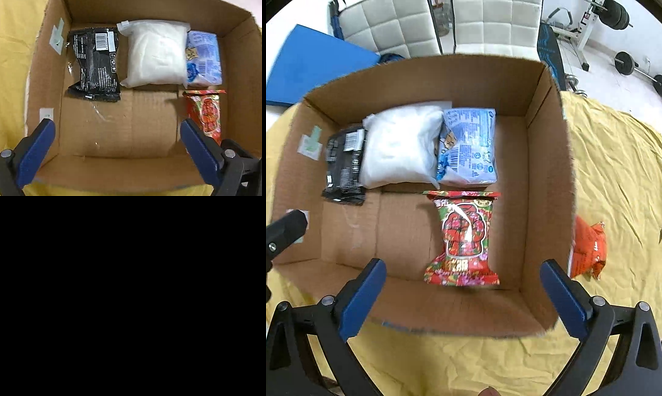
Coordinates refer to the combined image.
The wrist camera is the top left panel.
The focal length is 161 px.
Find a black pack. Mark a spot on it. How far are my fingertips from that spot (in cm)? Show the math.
Where the fingertips would meet: at (115, 116), depth ≈ 13.1 cm
Black pack: at (95, 64), depth ≈ 25.0 cm
Ahead = object depth - fingertip depth = 25.0 - 13.1 = 11.9 cm
Right of the fingertips ≈ -3.1 cm
Down from the fingertips ≈ -5.1 cm
Distance = √(ahead² + right² + down²) = √(11.9² + (-3.1)² + (-5.1)²) = 13.3 cm
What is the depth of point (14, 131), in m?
0.24
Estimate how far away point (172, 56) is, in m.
0.23
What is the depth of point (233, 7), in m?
0.19
